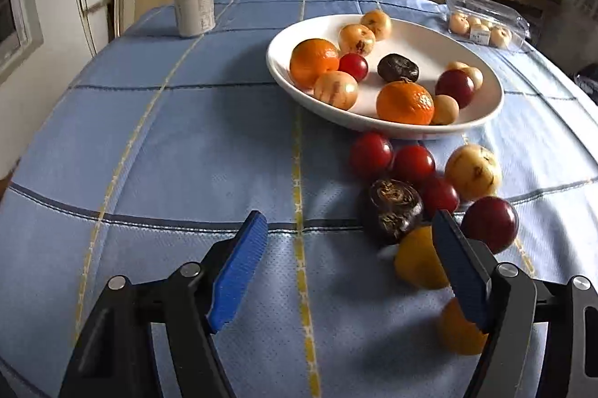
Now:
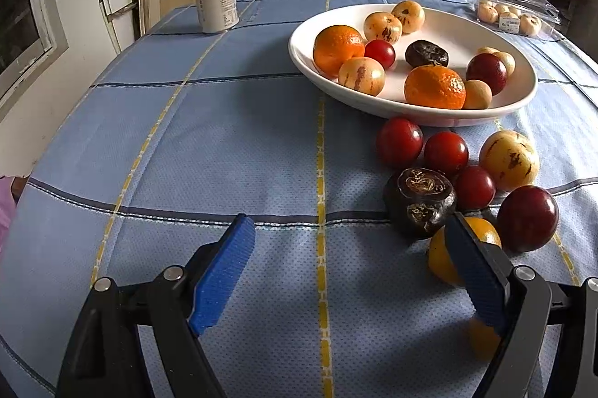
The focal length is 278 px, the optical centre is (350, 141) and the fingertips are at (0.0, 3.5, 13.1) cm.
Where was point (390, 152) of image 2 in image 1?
[362, 164]
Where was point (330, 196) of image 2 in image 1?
[307, 205]
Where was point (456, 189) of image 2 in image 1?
[423, 199]
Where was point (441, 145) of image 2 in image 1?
[409, 158]
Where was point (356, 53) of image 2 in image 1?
[330, 67]
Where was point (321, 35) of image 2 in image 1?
[298, 48]
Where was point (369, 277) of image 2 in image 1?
[345, 280]
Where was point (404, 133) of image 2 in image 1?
[375, 146]
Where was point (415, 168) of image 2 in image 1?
[385, 179]
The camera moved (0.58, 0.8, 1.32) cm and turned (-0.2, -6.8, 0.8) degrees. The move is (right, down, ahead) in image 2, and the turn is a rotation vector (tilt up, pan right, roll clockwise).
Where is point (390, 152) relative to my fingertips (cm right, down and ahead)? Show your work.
Match in image 1: (362, 164)
Lens distortion: too large to triangulate
Depth ~ 17.5 cm
Right of the camera = (x - centre x) * depth / focal length = (390 - 350) * 17.5 / 278 = 2.5 cm
Down from the camera = (y - centre y) * depth / focal length = (152 - 141) * 17.5 / 278 = 0.7 cm
Offset = (right, down, depth) - fingertips = (2.5, 0.7, 17.5) - (0.0, 3.5, 13.1) = (2.5, -2.8, 4.4) cm
Would closing now pinch that exact spot? no
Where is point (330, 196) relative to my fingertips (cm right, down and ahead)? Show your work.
Match in image 1: (307, 205)
Lens distortion: too large to triangulate
Depth ~ 17.2 cm
Right of the camera = (x - centre x) * depth / focal length = (330 - 350) * 17.2 / 278 = -1.2 cm
Down from the camera = (y - centre y) * depth / focal length = (196 - 141) * 17.2 / 278 = 3.4 cm
Offset = (right, down, depth) - fingertips = (-1.2, 3.4, 17.2) - (0.0, 3.5, 13.1) = (-1.2, -0.1, 4.1) cm
Would closing now pinch that exact spot? no
